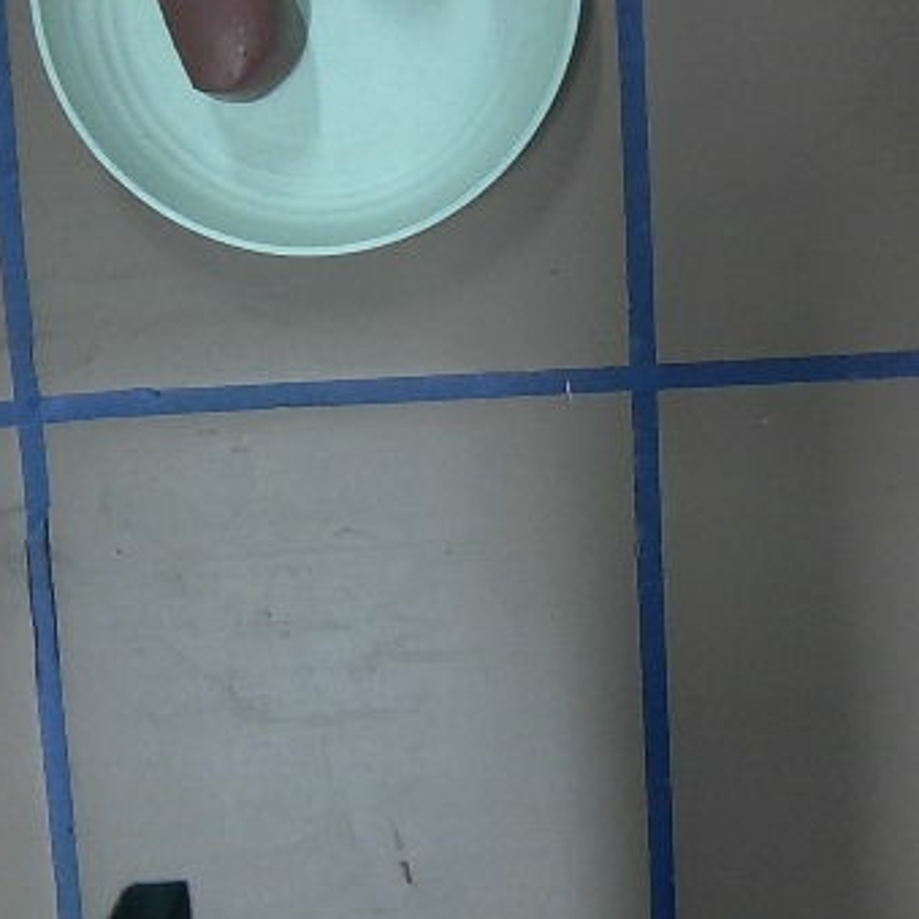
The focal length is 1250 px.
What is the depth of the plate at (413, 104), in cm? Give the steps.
Physical size ≈ 19.7 cm
Opposite edges: (36, 29), (578, 29)
Size in pixels = 578 - 36 = 542 px
Distance from the camera = focal length · physical size / size in pixels = 1250 · 19.7 / 542 = 45.4 cm
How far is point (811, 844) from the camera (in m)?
0.502
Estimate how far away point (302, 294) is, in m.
0.487
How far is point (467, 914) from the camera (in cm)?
50.9
